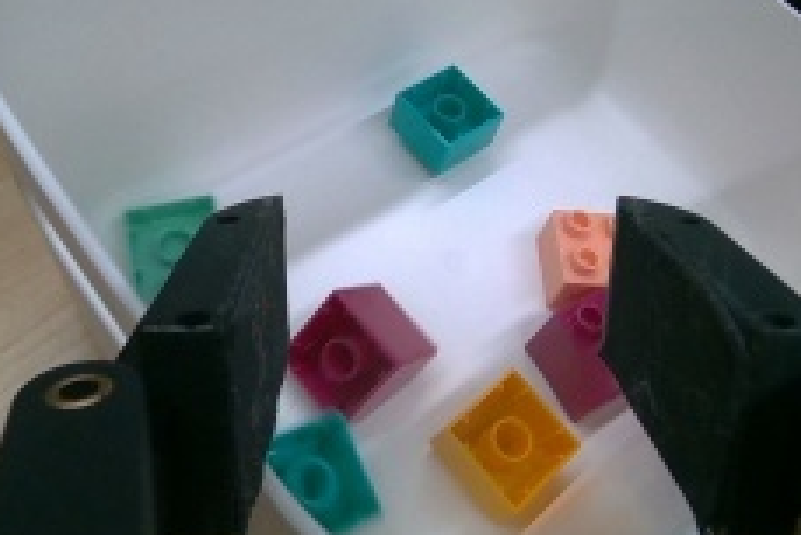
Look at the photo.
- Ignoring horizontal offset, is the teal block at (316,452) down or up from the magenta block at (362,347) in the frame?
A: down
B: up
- A
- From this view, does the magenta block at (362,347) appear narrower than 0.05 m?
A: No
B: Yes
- B
